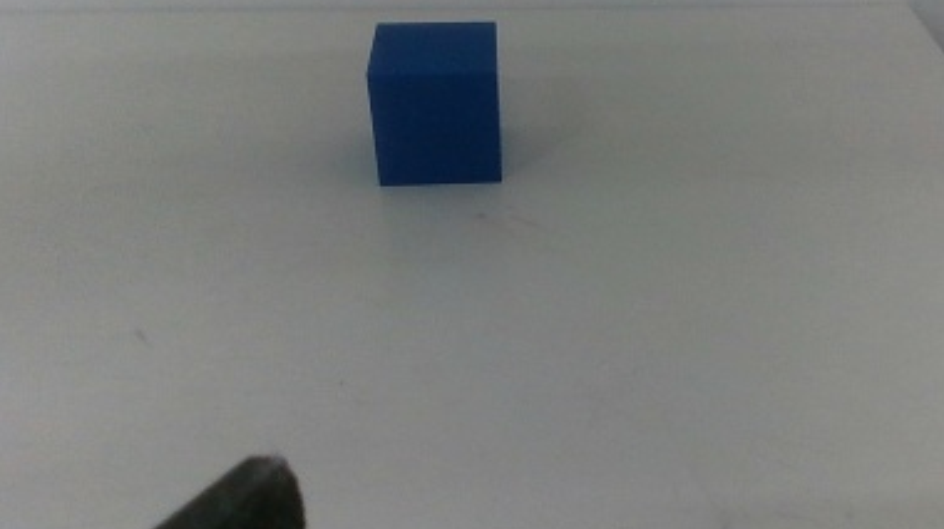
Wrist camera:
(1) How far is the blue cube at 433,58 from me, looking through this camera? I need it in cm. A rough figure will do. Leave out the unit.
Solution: 45
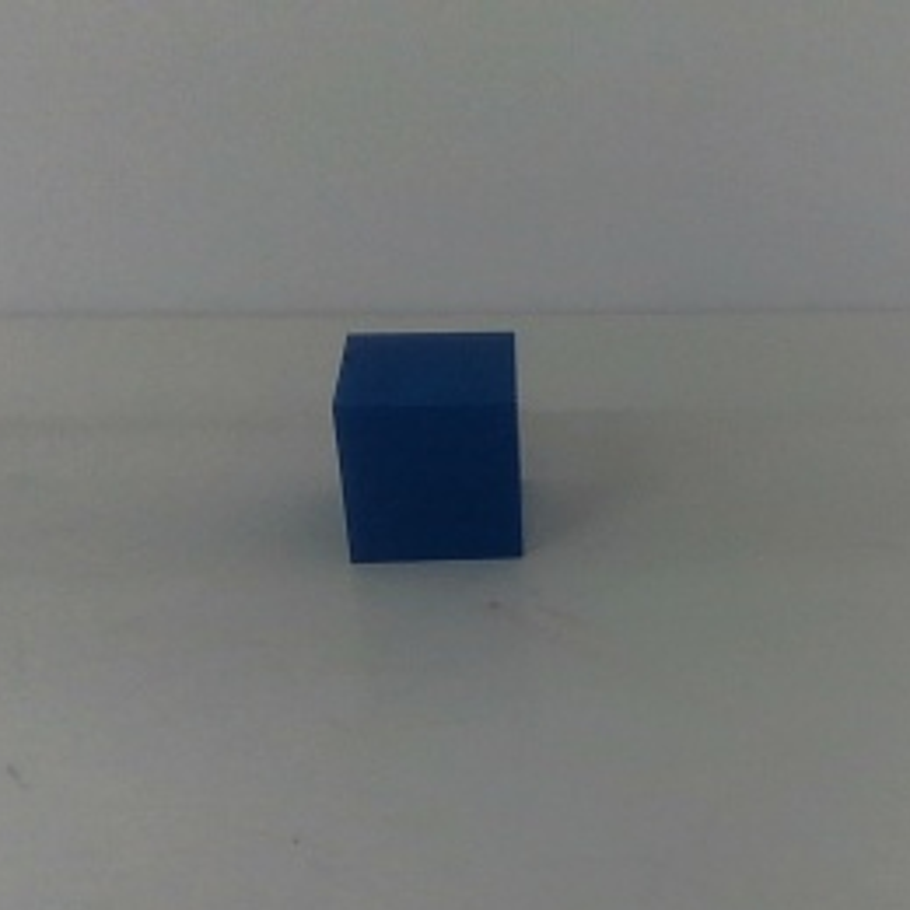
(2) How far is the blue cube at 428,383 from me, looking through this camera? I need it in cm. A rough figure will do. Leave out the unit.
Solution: 45
